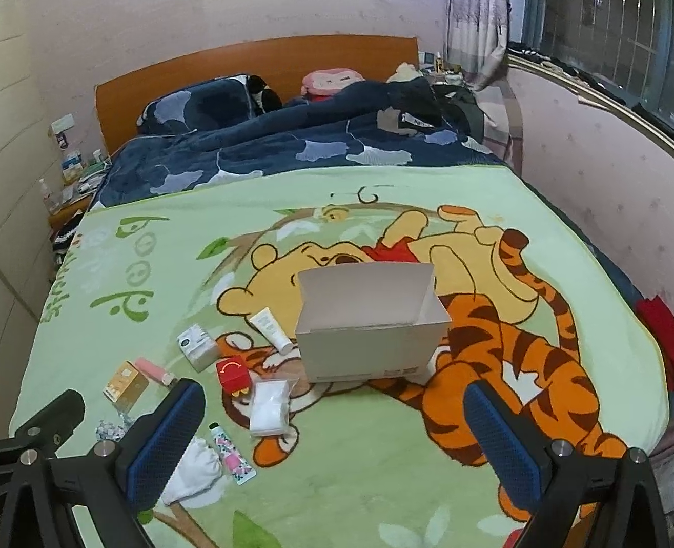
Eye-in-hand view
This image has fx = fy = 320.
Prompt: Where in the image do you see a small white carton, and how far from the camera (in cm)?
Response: (x=197, y=344), 53 cm

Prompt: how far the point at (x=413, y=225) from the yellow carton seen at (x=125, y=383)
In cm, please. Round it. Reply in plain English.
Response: Straight-line distance, the point at (x=413, y=225) to the yellow carton seen at (x=125, y=383): 75 cm.

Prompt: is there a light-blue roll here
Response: No

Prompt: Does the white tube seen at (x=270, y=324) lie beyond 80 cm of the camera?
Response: No

